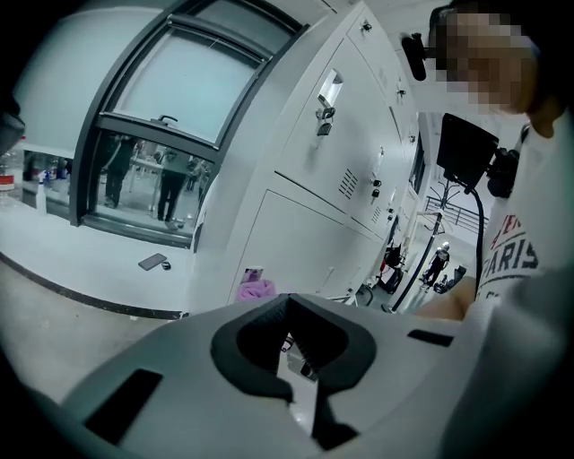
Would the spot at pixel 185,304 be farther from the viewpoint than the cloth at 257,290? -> Yes
